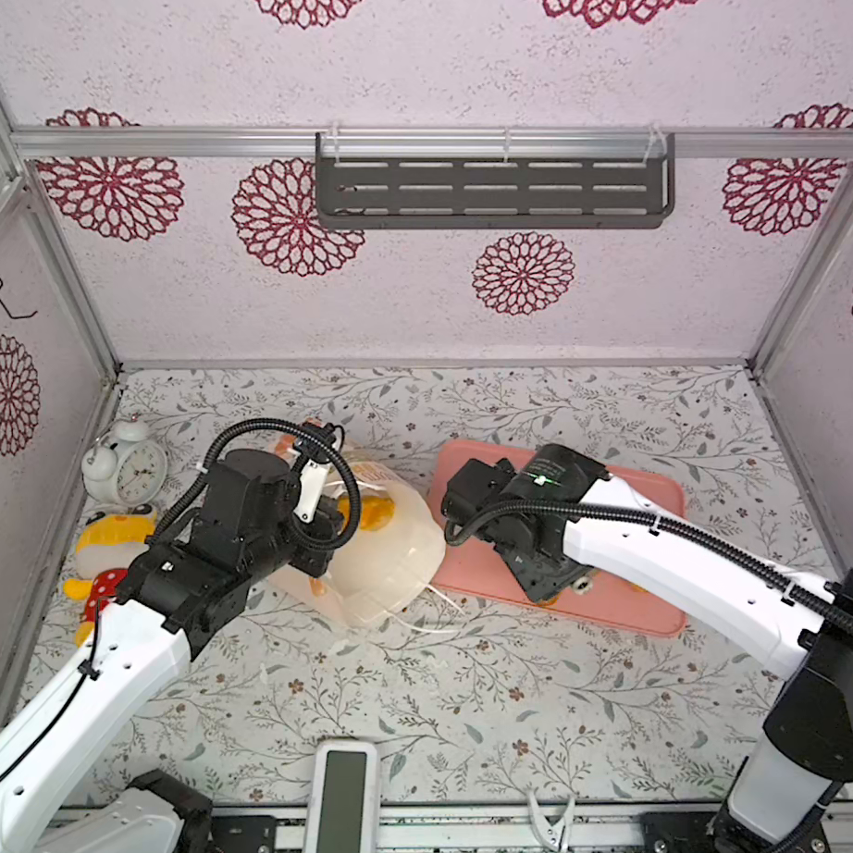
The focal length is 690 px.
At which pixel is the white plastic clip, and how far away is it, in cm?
(553, 837), 75.3 cm
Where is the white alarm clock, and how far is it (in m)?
(129, 469), 0.999 m
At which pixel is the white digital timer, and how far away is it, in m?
(340, 844), 0.724 m
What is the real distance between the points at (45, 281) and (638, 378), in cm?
100.6
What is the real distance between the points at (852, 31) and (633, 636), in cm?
81.1
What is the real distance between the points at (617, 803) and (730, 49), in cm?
93.3
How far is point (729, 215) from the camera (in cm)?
106.8
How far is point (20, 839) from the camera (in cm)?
42.8
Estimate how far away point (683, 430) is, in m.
1.151
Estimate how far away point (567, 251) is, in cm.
111.7
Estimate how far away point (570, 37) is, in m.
0.861
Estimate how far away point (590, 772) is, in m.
0.815
